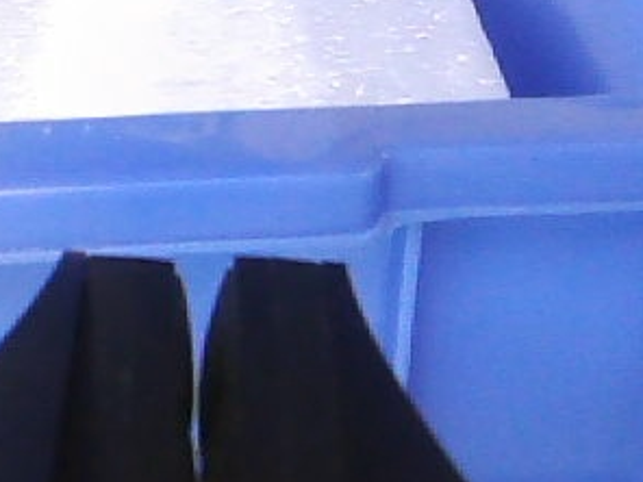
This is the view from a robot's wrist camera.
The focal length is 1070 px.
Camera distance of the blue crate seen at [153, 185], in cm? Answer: 17.0
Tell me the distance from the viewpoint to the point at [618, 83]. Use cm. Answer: 34.0
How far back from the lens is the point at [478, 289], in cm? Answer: 22.0
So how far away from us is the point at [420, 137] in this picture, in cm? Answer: 18.4
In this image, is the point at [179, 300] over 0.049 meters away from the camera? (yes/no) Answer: yes
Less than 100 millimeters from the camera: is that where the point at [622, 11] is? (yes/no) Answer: no
